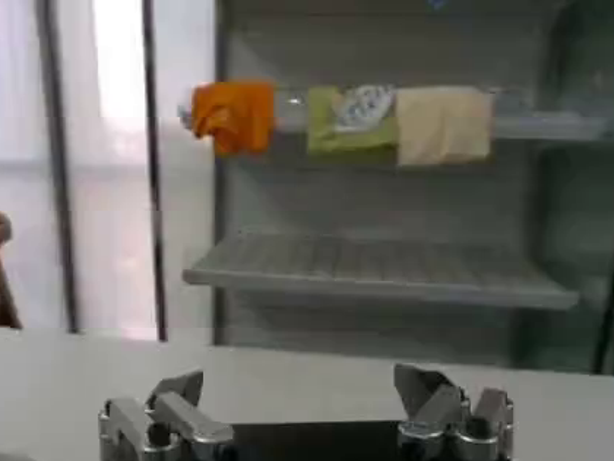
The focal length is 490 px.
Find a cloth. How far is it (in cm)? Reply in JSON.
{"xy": [446, 114], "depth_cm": 100.6}
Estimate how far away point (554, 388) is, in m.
0.536
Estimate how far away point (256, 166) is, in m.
1.462
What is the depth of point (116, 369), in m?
0.551
